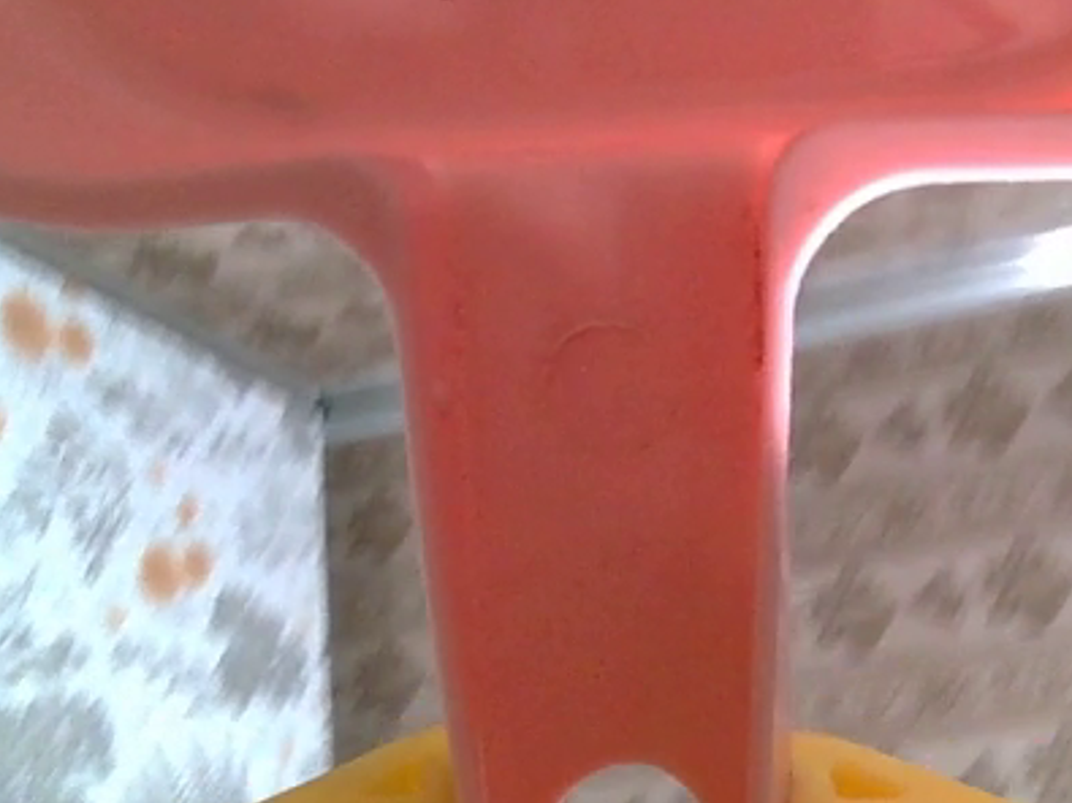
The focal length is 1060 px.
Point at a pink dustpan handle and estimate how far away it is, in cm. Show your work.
Location: (590, 307)
Edges: (434, 603), (781, 601)
Apparent size = √((781 - 434)² + (603 - 601)²) = 347 px
True size ≈ 2.4 cm
Depth = focal length · true size / apparent size = 1060 · 2.4 / 347 = 7.3 cm
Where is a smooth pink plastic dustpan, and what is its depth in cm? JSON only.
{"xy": [573, 23], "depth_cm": 9.8}
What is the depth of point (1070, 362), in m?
0.85
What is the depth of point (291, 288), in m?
0.80
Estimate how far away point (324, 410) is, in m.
0.98
